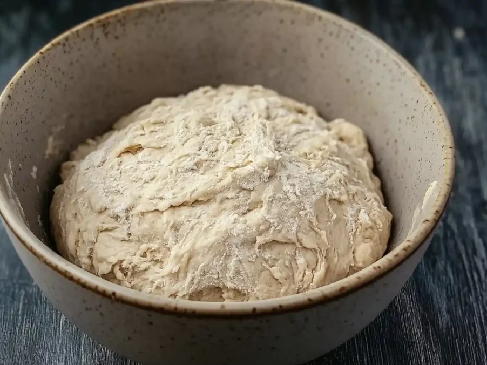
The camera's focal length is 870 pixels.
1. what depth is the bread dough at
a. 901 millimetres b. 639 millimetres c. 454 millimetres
c.
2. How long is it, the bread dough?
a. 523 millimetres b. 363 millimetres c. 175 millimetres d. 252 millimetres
c.
